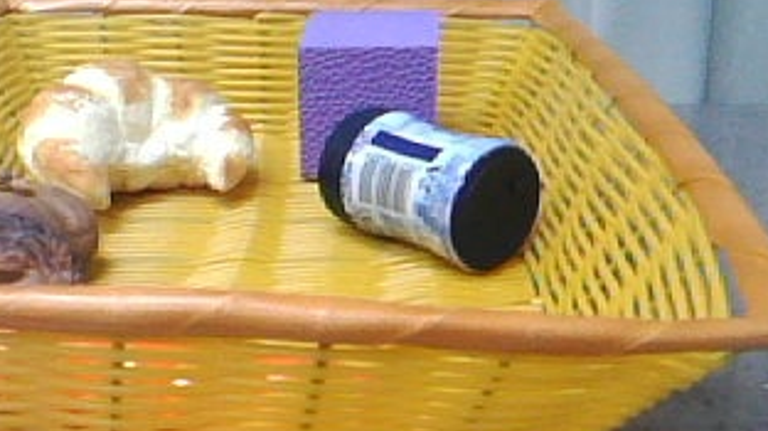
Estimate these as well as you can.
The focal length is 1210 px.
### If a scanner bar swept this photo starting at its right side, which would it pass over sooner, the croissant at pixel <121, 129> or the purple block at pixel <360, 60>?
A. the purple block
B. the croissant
A. the purple block

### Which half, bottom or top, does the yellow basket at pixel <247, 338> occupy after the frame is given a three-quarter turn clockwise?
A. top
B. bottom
B. bottom

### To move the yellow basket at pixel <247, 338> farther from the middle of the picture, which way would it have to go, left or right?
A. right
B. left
B. left

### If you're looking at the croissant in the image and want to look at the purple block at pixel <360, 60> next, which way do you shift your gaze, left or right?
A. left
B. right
B. right

